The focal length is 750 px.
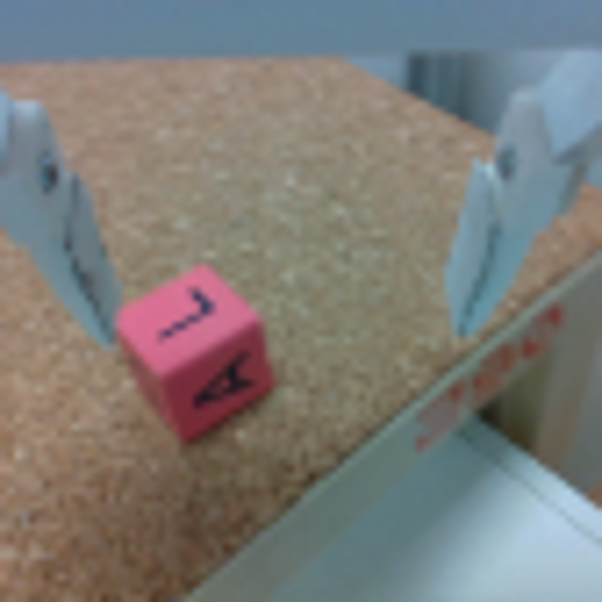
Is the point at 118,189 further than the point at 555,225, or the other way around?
the point at 118,189

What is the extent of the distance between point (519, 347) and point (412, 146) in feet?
0.344

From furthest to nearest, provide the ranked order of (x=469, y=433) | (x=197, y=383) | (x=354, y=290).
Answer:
(x=469, y=433)
(x=354, y=290)
(x=197, y=383)

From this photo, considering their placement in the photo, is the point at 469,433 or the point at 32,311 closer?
the point at 32,311

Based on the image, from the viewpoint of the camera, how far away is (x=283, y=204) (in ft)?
1.037

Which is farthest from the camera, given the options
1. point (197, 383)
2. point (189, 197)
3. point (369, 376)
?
point (189, 197)

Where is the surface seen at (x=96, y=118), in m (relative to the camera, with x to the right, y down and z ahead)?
(-0.104, -0.091, 0.373)

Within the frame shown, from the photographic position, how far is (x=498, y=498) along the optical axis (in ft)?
1.119

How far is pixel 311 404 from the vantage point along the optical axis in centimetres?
24.8

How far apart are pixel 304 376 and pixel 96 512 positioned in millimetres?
78

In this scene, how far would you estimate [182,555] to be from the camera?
0.715ft

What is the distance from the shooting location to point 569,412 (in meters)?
0.385

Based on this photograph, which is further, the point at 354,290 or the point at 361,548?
the point at 361,548

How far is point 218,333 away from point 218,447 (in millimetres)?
40

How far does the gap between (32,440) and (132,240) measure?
9.5 cm

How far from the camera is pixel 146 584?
213 mm

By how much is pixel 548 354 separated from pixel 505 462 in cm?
6.1

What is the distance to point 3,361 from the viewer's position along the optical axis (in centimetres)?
27.1

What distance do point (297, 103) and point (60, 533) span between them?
9.00 inches

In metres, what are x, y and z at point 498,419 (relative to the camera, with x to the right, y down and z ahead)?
(0.095, 0.059, 0.377)

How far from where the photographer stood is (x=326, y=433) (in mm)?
240

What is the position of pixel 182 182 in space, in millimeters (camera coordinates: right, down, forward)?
(-55, -53, 332)

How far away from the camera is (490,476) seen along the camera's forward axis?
0.349m
